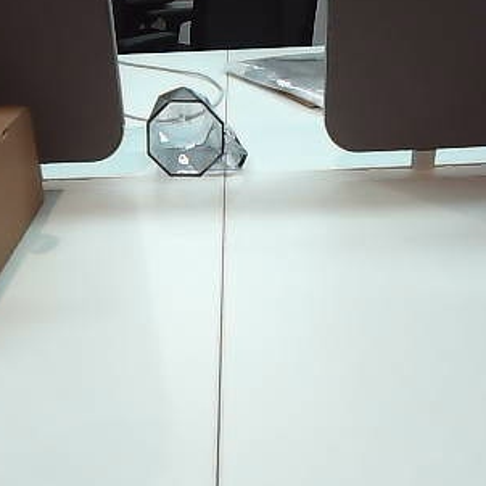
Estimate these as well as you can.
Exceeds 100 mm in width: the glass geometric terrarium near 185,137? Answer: no
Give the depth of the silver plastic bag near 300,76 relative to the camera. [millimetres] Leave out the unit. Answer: 1071
